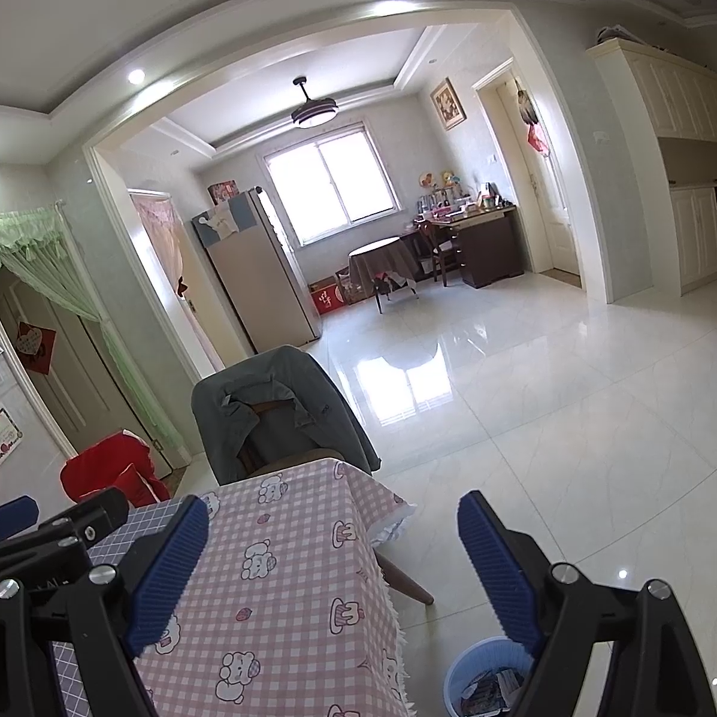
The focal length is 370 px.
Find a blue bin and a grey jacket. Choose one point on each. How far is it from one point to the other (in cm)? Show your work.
Blue bin: at (495, 653), depth ≈ 66.4 cm
Grey jacket: at (322, 420), depth ≈ 128.4 cm
Offset in the image plane ≈ 68.3 cm
Depth offset = 128.4 − 66.4 = 62.0 cm
Total distance = √(offset in the image plane² + depth offset²) = √(68.3² + 62.0²) = 92.2 cm
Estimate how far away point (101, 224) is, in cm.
187.8
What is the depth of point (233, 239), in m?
3.424
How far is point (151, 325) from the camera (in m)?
2.218
